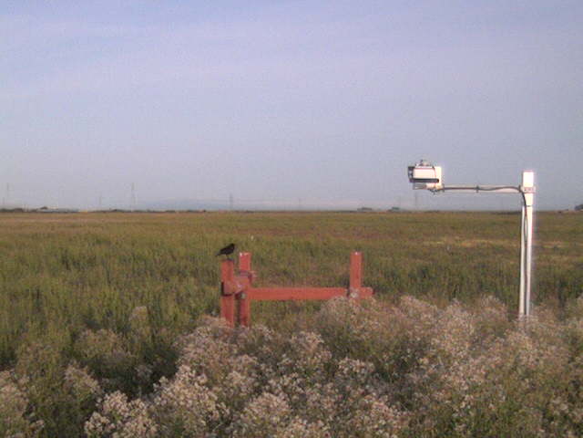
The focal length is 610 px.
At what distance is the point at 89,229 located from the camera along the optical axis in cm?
3372

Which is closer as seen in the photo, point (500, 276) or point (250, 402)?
point (250, 402)

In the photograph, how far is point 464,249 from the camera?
23.6 m

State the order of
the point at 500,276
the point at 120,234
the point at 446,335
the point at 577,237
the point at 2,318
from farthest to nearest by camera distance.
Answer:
the point at 577,237, the point at 120,234, the point at 500,276, the point at 2,318, the point at 446,335

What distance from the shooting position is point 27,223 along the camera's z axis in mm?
50875

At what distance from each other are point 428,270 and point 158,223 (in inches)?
1569

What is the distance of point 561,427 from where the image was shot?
359 cm

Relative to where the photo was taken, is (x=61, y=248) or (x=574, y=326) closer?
(x=574, y=326)

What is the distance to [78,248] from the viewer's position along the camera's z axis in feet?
56.1

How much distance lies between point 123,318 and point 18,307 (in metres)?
1.99

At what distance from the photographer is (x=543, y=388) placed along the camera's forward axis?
3.70 m

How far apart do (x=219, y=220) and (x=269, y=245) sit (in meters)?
43.7

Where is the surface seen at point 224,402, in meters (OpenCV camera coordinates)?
(-0.42, 1.14, 3.78)

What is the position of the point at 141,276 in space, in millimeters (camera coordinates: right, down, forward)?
(-3094, 1194, 12523)

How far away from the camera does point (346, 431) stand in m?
3.27

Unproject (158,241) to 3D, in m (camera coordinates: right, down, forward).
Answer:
(-4.54, 0.76, 20.62)

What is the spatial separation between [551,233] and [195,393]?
42.5m

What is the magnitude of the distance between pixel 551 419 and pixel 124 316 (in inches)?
238

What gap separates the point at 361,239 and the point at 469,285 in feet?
57.3

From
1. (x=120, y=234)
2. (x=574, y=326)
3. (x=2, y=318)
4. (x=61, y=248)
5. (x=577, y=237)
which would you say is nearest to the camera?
(x=574, y=326)

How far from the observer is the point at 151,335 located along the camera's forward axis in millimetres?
7211

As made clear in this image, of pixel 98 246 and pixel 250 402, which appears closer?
pixel 250 402

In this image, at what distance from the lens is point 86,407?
193 inches
